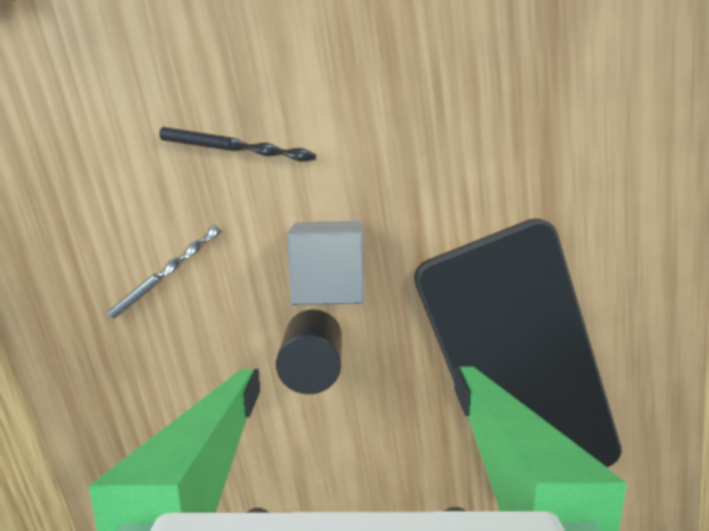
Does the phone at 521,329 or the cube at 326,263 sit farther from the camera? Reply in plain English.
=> It would be the phone.
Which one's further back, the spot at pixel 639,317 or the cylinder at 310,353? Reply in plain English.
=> The spot at pixel 639,317 is farther.
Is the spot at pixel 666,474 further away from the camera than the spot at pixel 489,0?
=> yes
